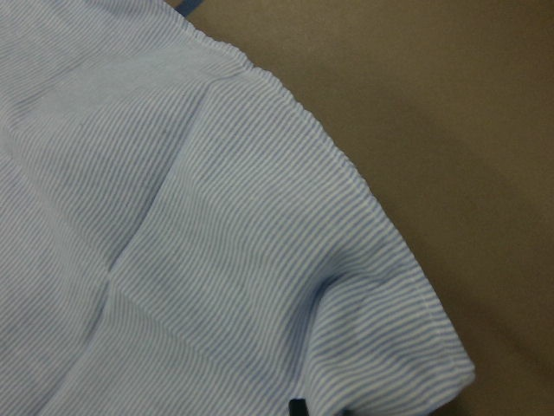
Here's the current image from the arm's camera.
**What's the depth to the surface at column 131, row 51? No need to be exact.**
Roughly 22 centimeters.

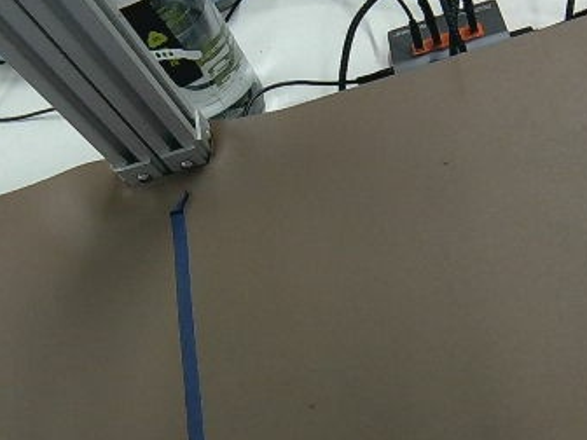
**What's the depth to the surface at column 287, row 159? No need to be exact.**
Roughly 55 centimeters.

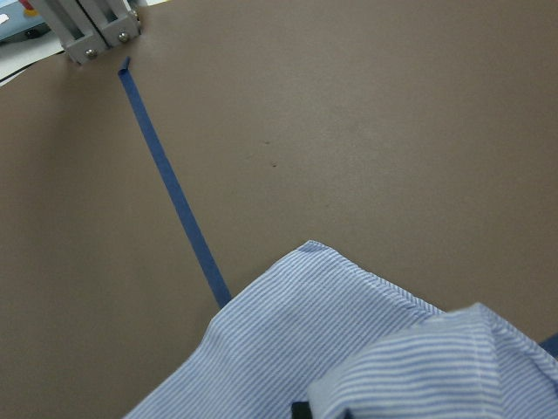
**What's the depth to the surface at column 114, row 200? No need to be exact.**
Roughly 30 centimeters.

